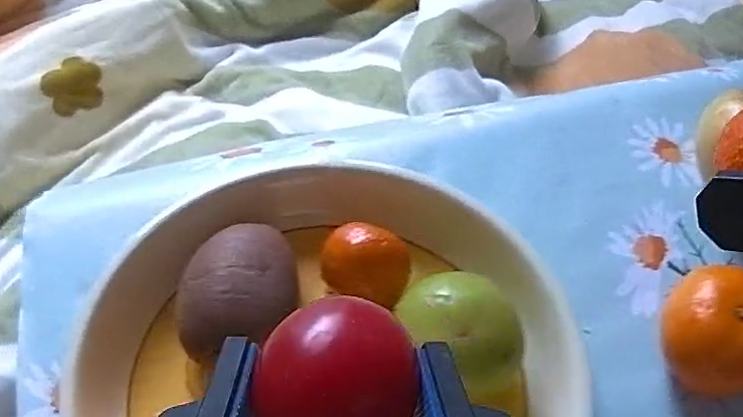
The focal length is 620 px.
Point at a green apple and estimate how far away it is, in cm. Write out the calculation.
Pixel: (455, 307)
Edges: (418, 280), (518, 371)
Span in pixels = sqrt((518 - 418)**2 + (371 - 280)**2) = 135 px
Actual span ~ 5.0 cm
Depth = focal length * actual span / span in pixels = 620 * 5.0 / 135 = 23.0 cm
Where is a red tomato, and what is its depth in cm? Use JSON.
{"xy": [339, 372], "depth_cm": 10.4}
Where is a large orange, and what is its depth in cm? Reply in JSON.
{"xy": [719, 317], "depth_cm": 21.6}
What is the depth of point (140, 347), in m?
0.252
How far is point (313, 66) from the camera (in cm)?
64.0
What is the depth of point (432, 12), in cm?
57.0
